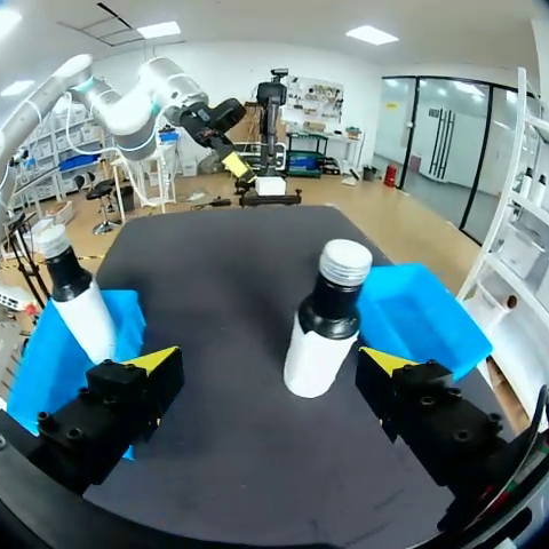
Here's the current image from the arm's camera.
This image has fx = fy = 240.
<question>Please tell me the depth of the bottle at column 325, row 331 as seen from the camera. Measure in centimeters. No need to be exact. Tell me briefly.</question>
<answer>Its depth is about 20 cm.</answer>
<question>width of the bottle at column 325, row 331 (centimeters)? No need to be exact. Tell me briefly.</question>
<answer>Just about 6 cm.</answer>
